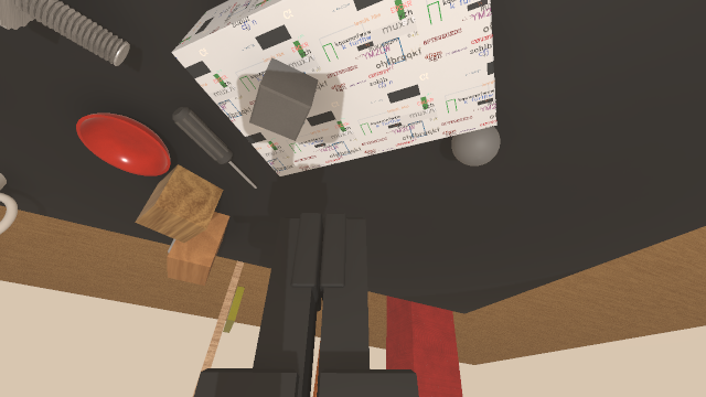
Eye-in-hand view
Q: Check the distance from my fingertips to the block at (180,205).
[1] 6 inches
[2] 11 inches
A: 2
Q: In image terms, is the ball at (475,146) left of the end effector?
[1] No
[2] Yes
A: 1
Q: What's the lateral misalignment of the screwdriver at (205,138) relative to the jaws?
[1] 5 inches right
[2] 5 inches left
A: 2
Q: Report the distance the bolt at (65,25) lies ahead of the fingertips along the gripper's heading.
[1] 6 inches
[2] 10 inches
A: 1
